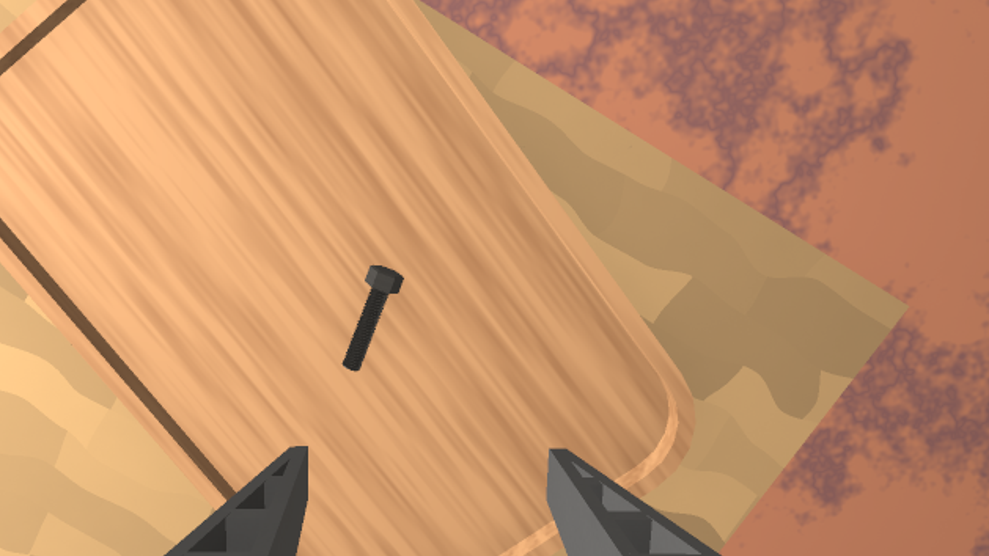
<question>Would you say the bolt is less than 73 millimeters from the gripper's fingertips?</question>
<answer>no</answer>
<question>Depth to the point at (755, 424), please. I need it in millimetres. Just the number.</question>
<answer>271</answer>
<question>Along the hand's own axes, what displacement gets it to the tray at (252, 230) in millimetres?</question>
<answer>left by 66, up by 51 and forward by 106</answer>
